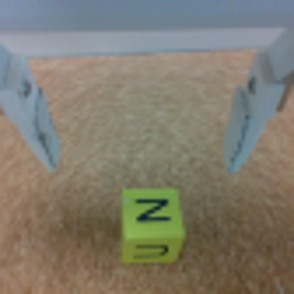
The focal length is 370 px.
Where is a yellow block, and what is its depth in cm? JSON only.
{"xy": [152, 232], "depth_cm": 21.2}
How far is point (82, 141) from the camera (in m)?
0.299
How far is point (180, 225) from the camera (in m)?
0.217
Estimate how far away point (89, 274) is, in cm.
22.8
